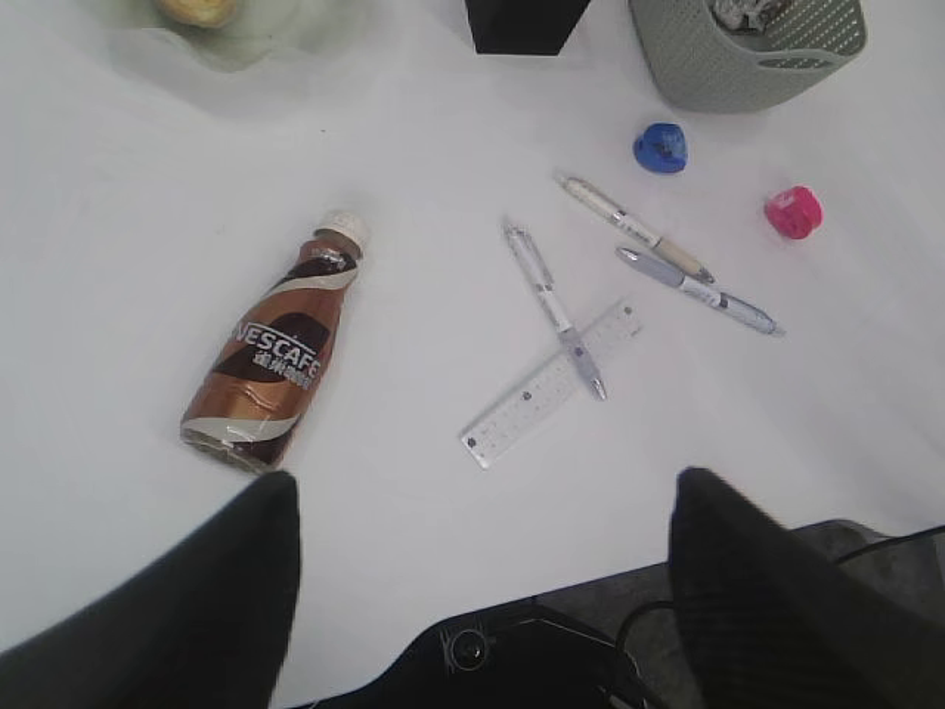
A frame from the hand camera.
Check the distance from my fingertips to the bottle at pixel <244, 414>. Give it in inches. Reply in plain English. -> roughly 11.5 in
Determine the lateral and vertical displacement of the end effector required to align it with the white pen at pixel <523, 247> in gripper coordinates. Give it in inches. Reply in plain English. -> Shift 1.2 in to the right and 2.3 in down.
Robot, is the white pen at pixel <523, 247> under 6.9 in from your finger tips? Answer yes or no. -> no
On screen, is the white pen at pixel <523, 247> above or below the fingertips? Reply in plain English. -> The white pen at pixel <523, 247> appears above the fingertips in the photo.
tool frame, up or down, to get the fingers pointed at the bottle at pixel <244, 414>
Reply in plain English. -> In gripper coordinates, pointing straight at the bottle at pixel <244, 414> requires the gripper to move down.
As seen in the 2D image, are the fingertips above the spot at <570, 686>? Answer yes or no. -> Yes.
